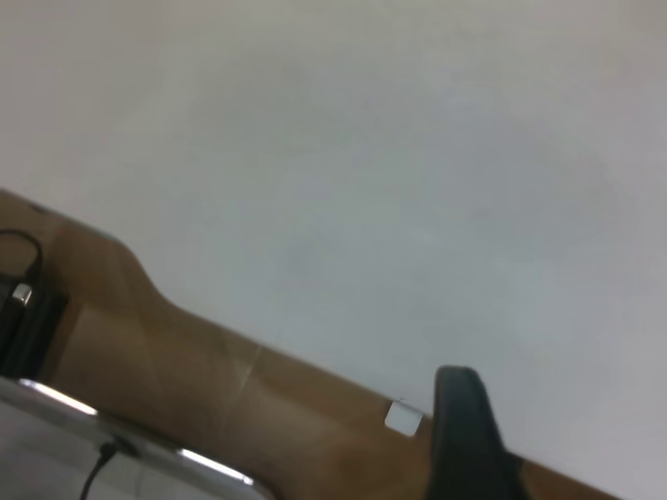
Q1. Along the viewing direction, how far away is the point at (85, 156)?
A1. About 427 millimeters.

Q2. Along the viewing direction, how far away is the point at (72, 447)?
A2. About 386 millimeters.

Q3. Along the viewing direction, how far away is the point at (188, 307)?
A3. About 404 millimeters.

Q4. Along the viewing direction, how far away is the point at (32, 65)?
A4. About 442 millimeters.

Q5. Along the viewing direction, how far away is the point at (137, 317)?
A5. About 404 millimeters.

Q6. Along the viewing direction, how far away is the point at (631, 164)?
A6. About 435 millimeters.

